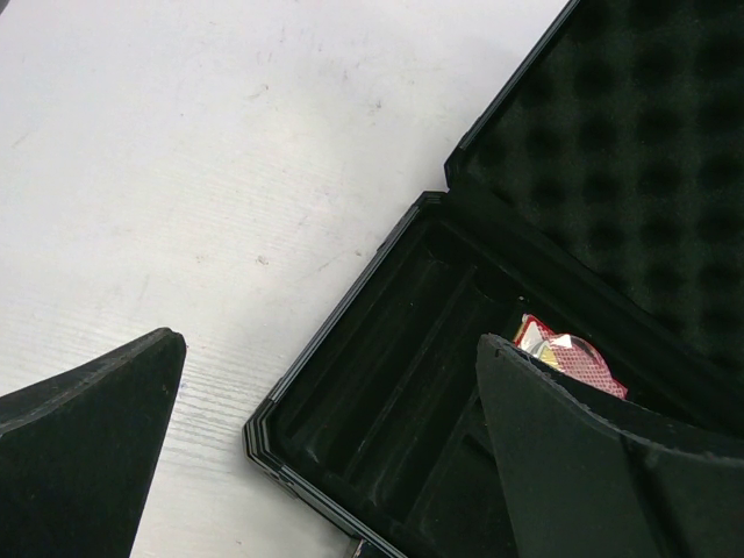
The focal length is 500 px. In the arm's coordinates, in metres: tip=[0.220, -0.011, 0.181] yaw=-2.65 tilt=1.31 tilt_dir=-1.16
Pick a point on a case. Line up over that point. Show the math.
Case: pixel (632, 220)
Going straight down, the gripper lands at: (264, 411)
Offset right in the image ≈ 0.235 m
Offset up in the image ≈ 0.135 m
Image right, in the arm's axes = (cos(yaw), sin(yaw)) = (cos(-2.65), sin(-2.65)) = (-0.882, -0.472)
Image up, in the arm's axes = (-sin(yaw), cos(yaw)) = (0.472, -0.882)
Move = offset right · image right + offset up · image up = 0.235 · (-0.882, -0.472) + 0.135 · (0.472, -0.882) = (-0.144, -0.230) m
New position = tip + move = (0.220, -0.011) + (-0.144, -0.230) = (0.076, -0.241) m
Distance to move = √((-0.144)² + (-0.230)²) = 0.271 m
Lined up already (within 0.02 m)? 0.271 ≥ 0.02, so no
